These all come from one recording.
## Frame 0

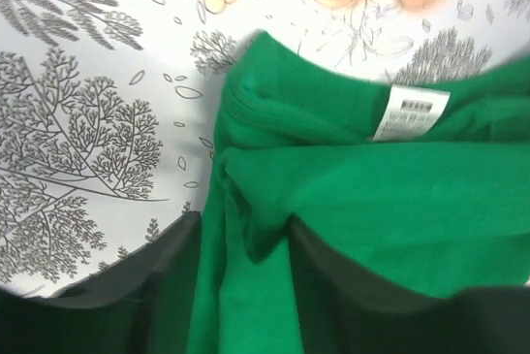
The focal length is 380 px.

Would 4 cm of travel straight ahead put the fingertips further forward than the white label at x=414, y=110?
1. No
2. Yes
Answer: 1
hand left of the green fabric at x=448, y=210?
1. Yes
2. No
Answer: 1
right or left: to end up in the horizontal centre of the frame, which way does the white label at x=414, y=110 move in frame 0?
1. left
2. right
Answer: 1
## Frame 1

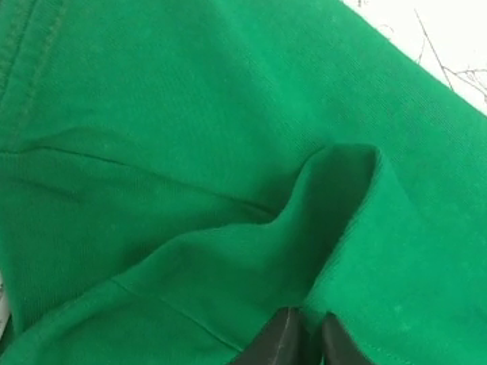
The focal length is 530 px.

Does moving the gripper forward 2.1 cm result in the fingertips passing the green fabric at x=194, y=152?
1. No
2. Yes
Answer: 1
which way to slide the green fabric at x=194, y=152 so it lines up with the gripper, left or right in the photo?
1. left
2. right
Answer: 2
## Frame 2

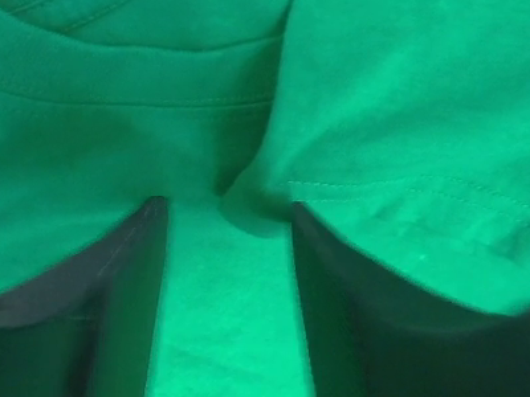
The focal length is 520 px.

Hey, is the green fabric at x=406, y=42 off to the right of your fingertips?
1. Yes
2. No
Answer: 1
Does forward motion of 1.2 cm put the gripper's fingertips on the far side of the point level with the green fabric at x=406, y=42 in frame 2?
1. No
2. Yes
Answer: 1
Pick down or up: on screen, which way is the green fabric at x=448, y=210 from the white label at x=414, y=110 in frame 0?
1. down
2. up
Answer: 1
